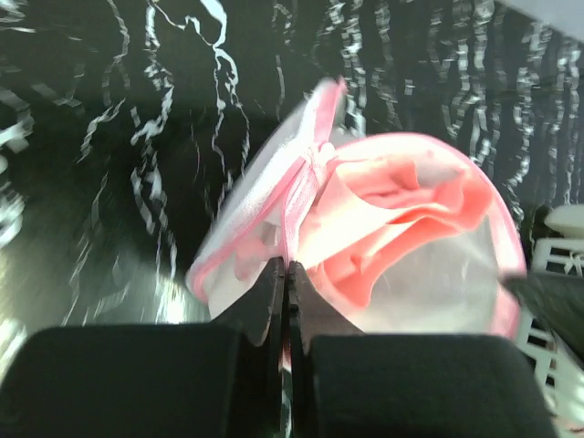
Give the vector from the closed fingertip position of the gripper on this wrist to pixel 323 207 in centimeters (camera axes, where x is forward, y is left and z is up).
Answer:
(1.5, -1.6, 2.6)

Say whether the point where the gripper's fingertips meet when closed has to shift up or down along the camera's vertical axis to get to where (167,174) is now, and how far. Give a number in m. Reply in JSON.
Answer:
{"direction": "up", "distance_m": 0.054}

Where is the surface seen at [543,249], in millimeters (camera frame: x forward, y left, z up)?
(532, -378, -41)

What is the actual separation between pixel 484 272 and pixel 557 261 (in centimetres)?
39.0

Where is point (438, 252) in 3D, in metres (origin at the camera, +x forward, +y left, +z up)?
(0.211, -0.086, -0.018)

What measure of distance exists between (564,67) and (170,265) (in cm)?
65.4

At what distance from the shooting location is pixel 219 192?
28.2 centimetres

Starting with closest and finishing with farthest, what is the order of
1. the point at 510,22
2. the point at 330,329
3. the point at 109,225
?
the point at 330,329 < the point at 109,225 < the point at 510,22

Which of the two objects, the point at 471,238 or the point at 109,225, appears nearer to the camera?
the point at 471,238

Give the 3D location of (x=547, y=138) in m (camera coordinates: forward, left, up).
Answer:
(0.547, -0.395, 0.131)

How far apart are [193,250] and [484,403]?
0.860 ft

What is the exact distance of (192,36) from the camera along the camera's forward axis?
0.259m

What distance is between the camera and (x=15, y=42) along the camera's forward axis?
20.8 cm

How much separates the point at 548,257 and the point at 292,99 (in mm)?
458

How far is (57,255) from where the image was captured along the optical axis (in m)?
0.229

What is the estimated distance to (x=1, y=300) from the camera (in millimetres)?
215

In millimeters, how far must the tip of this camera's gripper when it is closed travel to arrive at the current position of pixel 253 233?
32

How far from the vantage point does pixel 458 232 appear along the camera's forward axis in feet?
0.680

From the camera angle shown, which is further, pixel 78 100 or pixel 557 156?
pixel 557 156

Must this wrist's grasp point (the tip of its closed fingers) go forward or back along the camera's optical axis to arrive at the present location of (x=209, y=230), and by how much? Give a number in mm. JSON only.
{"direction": "forward", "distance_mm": 131}

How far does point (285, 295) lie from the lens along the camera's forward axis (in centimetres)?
10.7

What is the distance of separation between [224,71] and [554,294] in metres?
0.273

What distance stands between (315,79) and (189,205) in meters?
0.159

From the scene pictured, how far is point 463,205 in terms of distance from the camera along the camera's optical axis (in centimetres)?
20.4

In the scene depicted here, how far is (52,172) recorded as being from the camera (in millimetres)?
223

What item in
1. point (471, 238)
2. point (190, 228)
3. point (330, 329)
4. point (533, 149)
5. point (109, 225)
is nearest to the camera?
point (330, 329)

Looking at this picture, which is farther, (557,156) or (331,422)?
(557,156)
